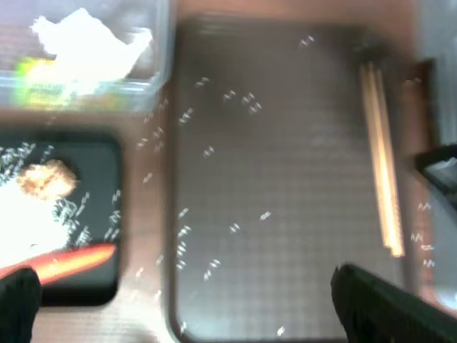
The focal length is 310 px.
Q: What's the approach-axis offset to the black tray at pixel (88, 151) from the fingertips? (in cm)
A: 27.1 centimetres
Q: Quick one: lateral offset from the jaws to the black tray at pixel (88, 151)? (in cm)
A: Left 11.8 centimetres
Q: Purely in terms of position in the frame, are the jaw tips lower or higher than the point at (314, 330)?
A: Higher
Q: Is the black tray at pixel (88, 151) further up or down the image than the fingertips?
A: Up
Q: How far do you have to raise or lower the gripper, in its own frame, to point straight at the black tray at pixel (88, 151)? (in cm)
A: Down 6.7 centimetres
